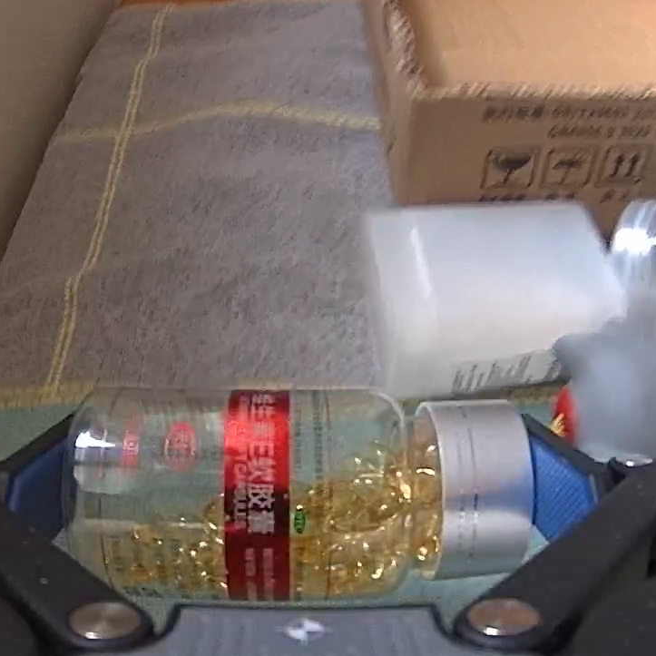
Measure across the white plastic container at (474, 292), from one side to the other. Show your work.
True span ≈ 6.4 cm
Opposite edges: (490, 205), (502, 388)
Apparent span = sqrt((502 - 490)^2 + (388 - 205)^2) = 183 px
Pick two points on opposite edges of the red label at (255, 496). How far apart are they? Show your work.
True span ≈ 1.1 cm
Opposite edges: (224, 496), (288, 496)
Apparent span = 288 - 224 = 64 px
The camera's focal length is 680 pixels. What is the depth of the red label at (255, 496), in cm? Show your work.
Depth = focal length * true span / apparent span = 680 * 1.1 / 64 = 11.7 cm
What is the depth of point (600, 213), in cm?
26.0
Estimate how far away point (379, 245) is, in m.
0.224
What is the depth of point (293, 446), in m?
0.115
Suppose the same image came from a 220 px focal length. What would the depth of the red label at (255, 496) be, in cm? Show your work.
Depth = focal length * true span / apparent span = 220 * 1.1 / 64 = 3.8 cm
